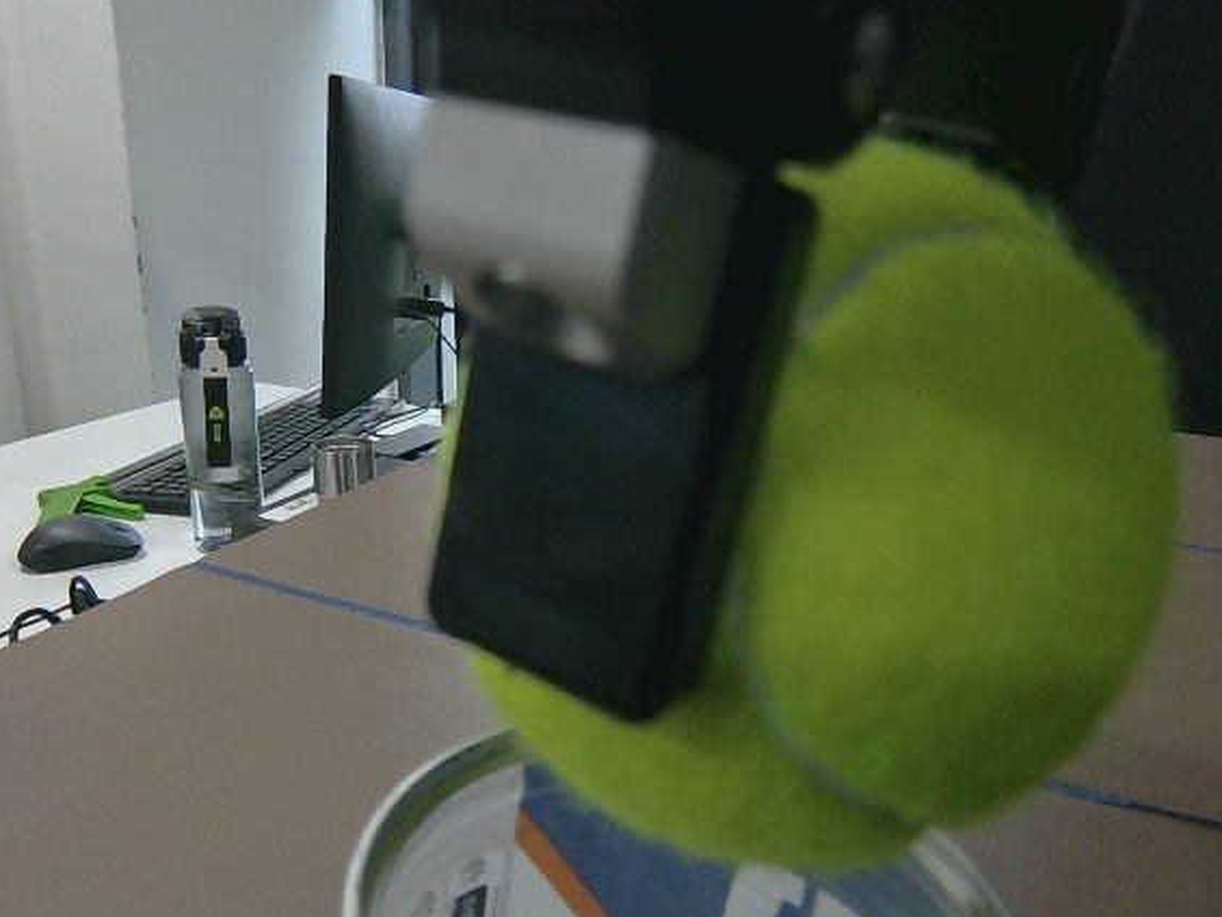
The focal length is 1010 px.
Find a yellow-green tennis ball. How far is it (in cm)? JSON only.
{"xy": [952, 561], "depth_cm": 10.1}
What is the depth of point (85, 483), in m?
1.176
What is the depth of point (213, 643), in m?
0.617
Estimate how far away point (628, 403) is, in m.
0.092
